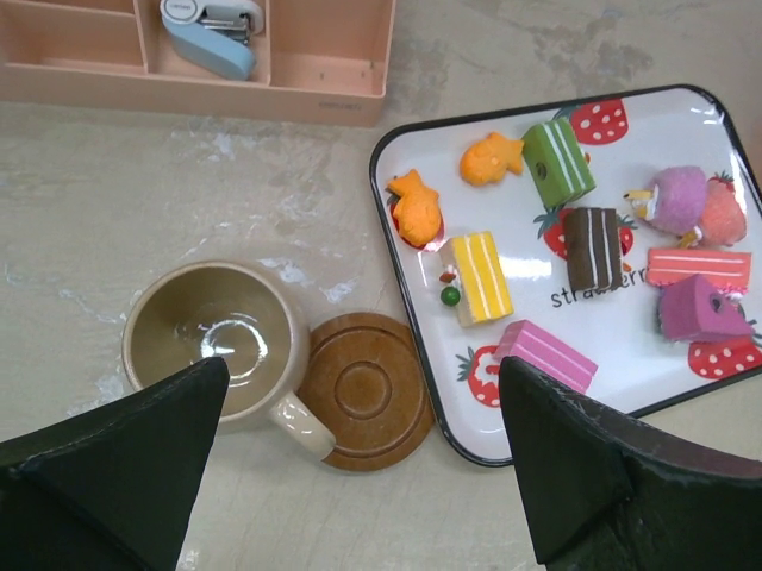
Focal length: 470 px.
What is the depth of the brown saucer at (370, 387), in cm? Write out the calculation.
True size ≈ 10.8 cm
Opposite edges: (339, 315), (384, 466)
Size in pixels = sqrt((384 - 339)^2 + (466 - 315)^2) = 158 px
Distance from the camera = focal length * true size / size in pixels = 470 * 10.8 / 158 = 32.1 cm
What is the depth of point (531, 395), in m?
0.12
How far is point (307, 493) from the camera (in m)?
0.31
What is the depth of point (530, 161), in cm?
38.7
